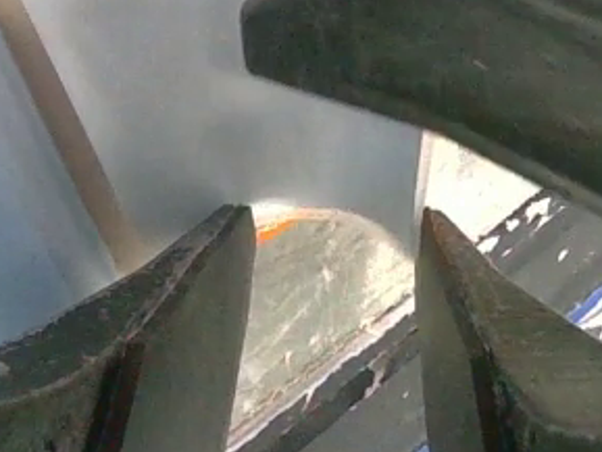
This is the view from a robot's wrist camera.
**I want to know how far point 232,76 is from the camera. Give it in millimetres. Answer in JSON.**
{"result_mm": 144}

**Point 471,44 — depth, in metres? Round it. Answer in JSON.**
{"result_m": 0.09}

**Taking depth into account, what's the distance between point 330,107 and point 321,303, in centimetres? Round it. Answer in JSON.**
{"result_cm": 5}

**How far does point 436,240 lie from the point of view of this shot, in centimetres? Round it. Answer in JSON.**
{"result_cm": 13}

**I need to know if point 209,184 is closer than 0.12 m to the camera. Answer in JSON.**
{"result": false}

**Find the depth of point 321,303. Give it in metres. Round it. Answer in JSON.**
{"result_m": 0.19}

